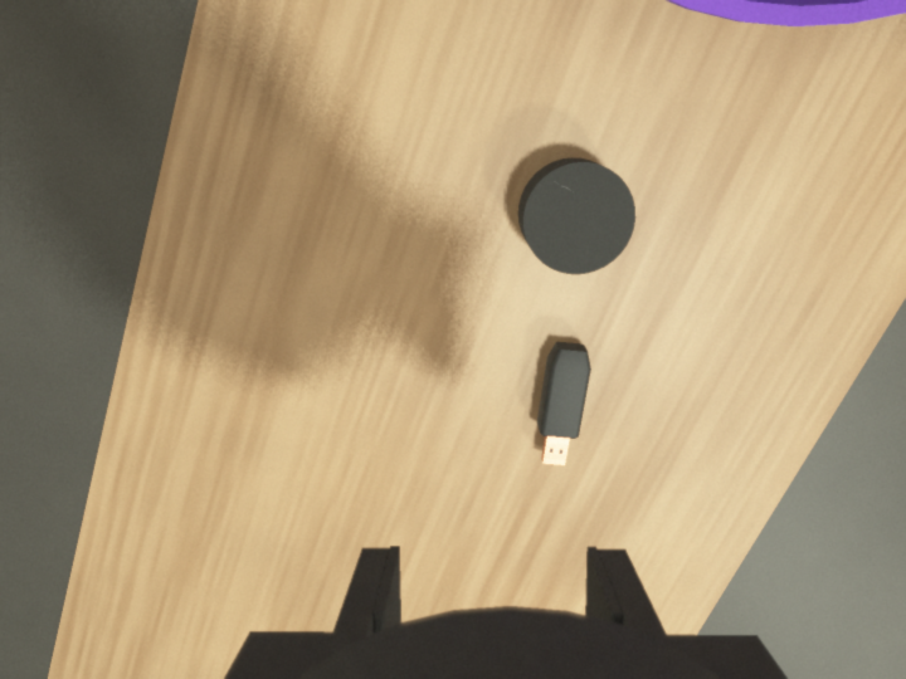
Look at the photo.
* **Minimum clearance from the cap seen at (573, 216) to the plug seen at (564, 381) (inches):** 1.1
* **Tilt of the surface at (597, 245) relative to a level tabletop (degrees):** 0
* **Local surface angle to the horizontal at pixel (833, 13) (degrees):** 0
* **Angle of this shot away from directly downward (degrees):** 20
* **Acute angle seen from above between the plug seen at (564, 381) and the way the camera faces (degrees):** 8
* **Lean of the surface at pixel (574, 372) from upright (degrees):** 87
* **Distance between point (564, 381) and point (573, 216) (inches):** 2.3
